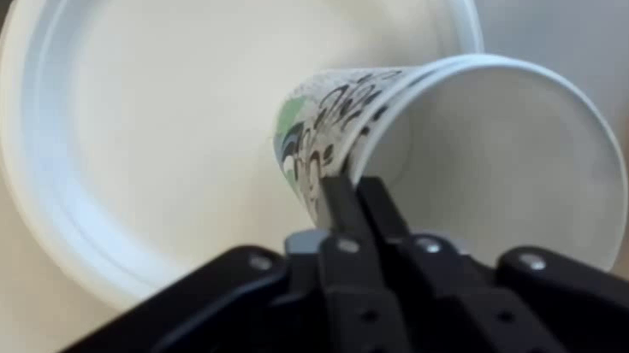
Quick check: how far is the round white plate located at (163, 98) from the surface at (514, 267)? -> approximately 19.9 centimeters
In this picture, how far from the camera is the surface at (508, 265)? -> approximately 12.6 centimeters
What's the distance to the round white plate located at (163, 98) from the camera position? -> approximately 28.4 centimeters
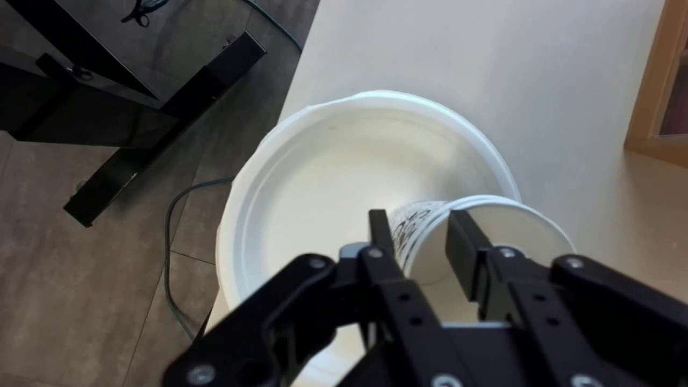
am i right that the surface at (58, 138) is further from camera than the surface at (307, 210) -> yes
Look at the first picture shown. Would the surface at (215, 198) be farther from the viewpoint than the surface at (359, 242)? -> yes
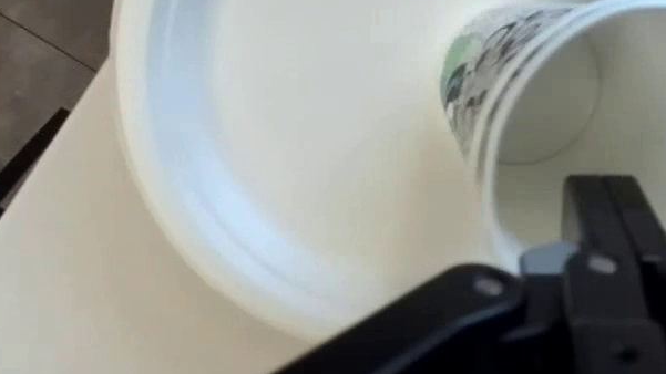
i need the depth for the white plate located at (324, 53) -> approximately 30.3 centimeters
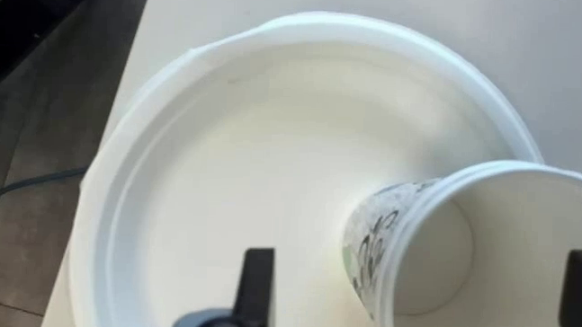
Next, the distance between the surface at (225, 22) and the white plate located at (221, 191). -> approximately 7.6 centimeters
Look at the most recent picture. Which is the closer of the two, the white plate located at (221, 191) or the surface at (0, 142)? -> the white plate located at (221, 191)
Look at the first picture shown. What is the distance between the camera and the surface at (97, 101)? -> approximately 27.2 centimeters
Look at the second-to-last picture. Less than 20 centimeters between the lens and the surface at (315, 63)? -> no
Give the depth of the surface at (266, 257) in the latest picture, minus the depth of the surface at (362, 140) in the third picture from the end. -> -13.2 centimeters
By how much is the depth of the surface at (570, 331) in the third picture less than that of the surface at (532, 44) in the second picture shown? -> 20.1 centimeters
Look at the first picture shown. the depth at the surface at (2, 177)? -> approximately 27.7 centimeters
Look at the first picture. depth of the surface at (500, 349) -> approximately 9.4 centimeters
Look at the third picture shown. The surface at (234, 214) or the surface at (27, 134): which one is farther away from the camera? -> the surface at (27, 134)
